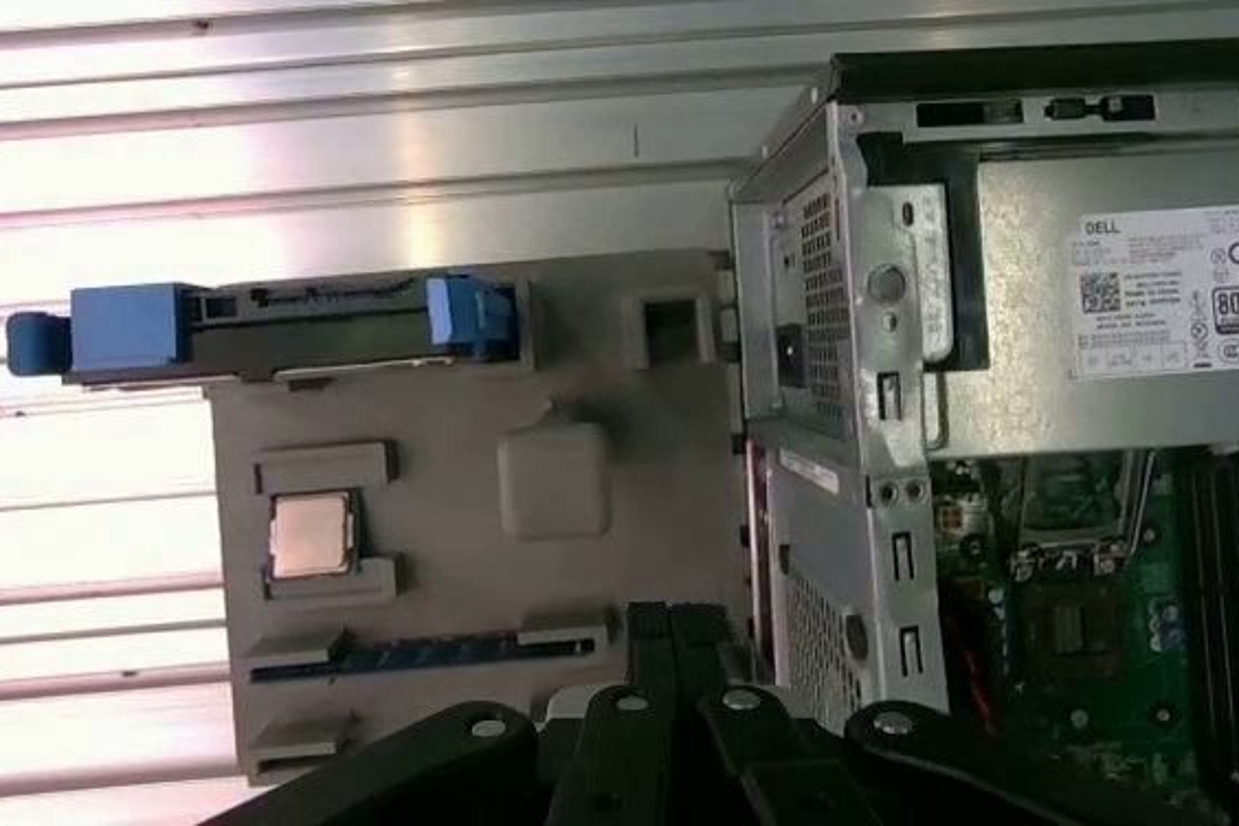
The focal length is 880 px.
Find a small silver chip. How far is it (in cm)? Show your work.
Pixel: (315, 523)
Edges: (271, 536), (354, 536)
Apparent size = 354 - 271 = 83 px
Real size: about 3.4 cm
Distance from the camera = focal length * real size / apparent size = 880 * 3.4 / 83 = 36.0 cm
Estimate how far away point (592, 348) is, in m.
0.372
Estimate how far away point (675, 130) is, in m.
0.383
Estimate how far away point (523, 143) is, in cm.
38.2
